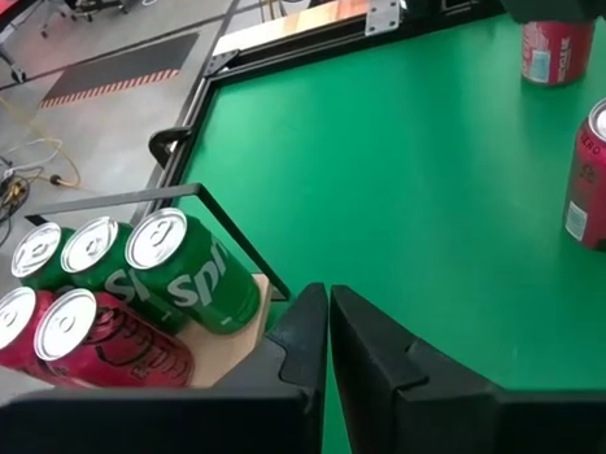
What's the range from the camera to the point at <344, 197>?
[1] 49 cm [2] 27 cm
[1]
How far is the point at <301, 212> away from the point at <88, 44>?
[1] 1744 cm [2] 824 cm [3] 389 cm
[3]
If I'm looking through this camera, how far away is the point at <605, 209>?
[1] 31 cm [2] 64 cm
[1]
Quick one: depth of the point at <301, 212>?
[1] 28 cm [2] 8 cm [3] 15 cm [4] 50 cm
[4]
Estimate the camera's range to the point at <291, 279>.
[1] 78 cm [2] 134 cm [3] 45 cm
[3]
Tell me how far into the scene the point at <88, 44> sits, measured from the camera.
[1] 1604 cm [2] 970 cm [3] 355 cm [4] 587 cm
[3]
Depth of the point at <147, 17> from the viewer?
[1] 341 cm [2] 639 cm [3] 181 cm [4] 1201 cm
[1]
